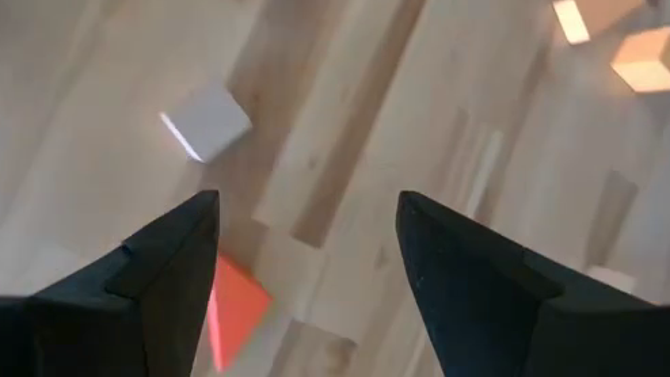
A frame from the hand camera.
Mirror this picture across its vertical midline: is the pale cube seen at (205, 122) now right or left of centre? Format: JSON
Answer:
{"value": "right"}
Ranking the objects by how close they appear to the image's bottom edge, closest first, does the pale cube seen at (205, 122) rank above the red block seen at (233, 305)? Format: JSON
Answer:
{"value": "no"}
